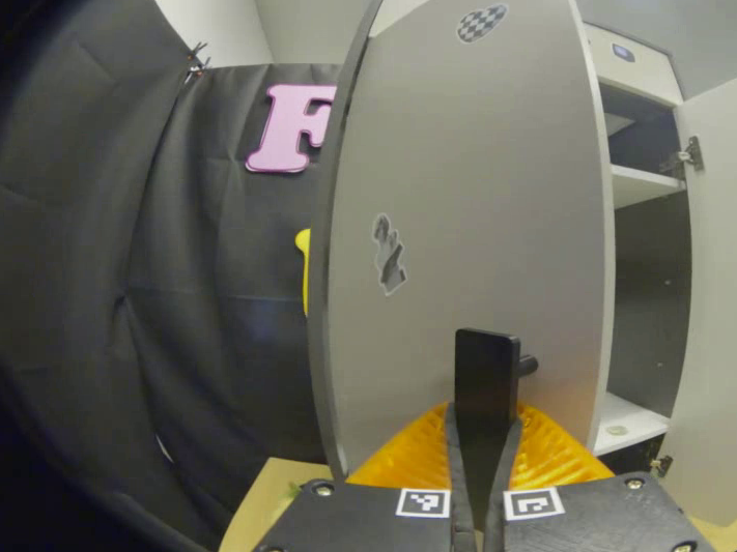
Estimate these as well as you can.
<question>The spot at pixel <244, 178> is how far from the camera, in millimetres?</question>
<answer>695 millimetres.</answer>
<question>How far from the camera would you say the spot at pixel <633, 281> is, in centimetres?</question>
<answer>35.9 centimetres.</answer>
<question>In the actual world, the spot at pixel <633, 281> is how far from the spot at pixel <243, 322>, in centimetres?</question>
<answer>73.7 centimetres.</answer>
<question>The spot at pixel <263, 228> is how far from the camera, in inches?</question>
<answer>27.4 inches.</answer>
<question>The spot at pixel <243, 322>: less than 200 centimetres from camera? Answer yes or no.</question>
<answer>Yes.</answer>
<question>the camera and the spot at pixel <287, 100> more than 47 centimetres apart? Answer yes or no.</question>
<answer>Yes.</answer>
